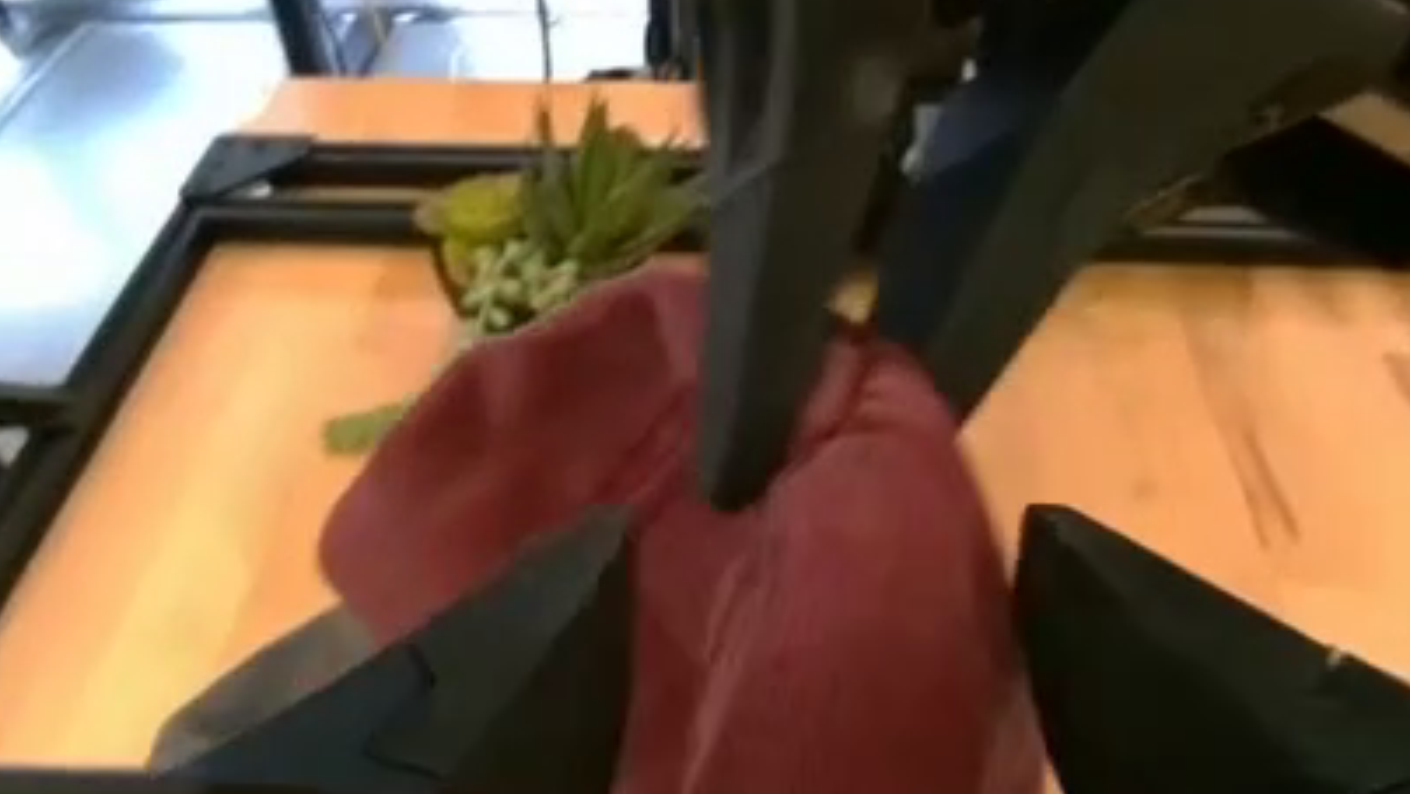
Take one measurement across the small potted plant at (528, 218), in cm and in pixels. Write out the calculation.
Real size ≈ 12.5 cm
Edges: (435, 267), (674, 143)
Apparent size = sqrt((674 - 435)^2 + (267 - 143)^2) = 269 px
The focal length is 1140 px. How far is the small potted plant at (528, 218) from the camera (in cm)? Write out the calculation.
Distance from the camera = focal length * real size / apparent size = 1140 * 12.5 / 269 = 53.0 cm
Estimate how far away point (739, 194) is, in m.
0.136
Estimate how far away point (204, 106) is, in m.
2.384
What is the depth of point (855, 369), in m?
0.125
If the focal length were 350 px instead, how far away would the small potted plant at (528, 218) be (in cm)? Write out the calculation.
Distance from the camera = focal length * real size / apparent size = 350 * 12.5 / 269 = 16.3 cm
